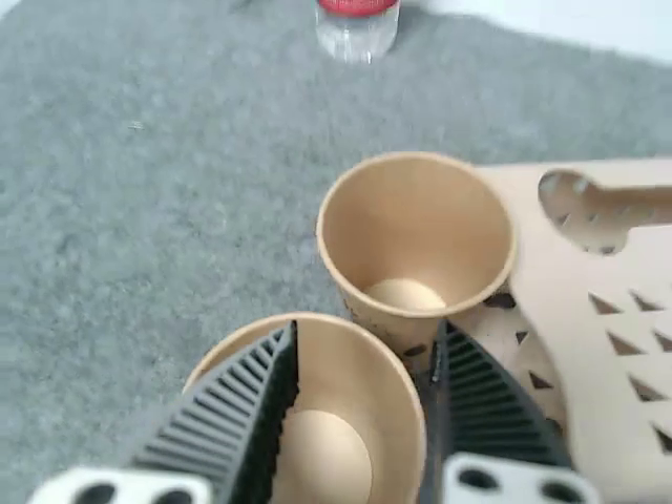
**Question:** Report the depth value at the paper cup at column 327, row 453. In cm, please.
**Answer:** 18.5cm

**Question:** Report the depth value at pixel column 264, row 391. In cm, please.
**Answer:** 9.8cm

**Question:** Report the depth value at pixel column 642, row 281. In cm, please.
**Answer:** 15.9cm

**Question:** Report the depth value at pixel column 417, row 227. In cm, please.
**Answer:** 20.5cm

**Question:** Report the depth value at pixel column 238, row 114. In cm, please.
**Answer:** 30.5cm

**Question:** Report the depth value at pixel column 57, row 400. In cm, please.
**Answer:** 20.4cm

